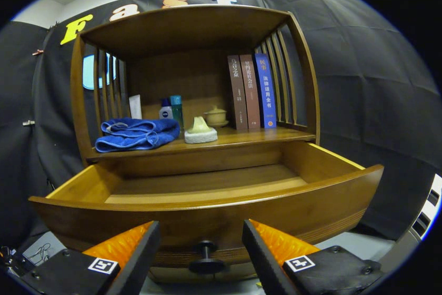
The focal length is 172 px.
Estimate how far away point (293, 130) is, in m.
0.404
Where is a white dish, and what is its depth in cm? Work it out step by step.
Location: (200, 130)
Opposite edges: (185, 131), (214, 128)
Apparent size = √((214 − 185)² + (131 − 128)²) = 29 px
Physical size ≈ 6.4 cm
Depth = focal length × physical size ÷ apparent size = 172 × 6.4 ÷ 29 = 38.0 cm
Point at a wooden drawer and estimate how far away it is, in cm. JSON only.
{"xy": [209, 206], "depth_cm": 13.6}
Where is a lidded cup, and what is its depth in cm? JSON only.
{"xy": [216, 115], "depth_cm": 56.1}
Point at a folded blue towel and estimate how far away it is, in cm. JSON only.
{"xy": [136, 133], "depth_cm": 37.4}
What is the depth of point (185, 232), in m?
0.143
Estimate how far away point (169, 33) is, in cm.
37.7
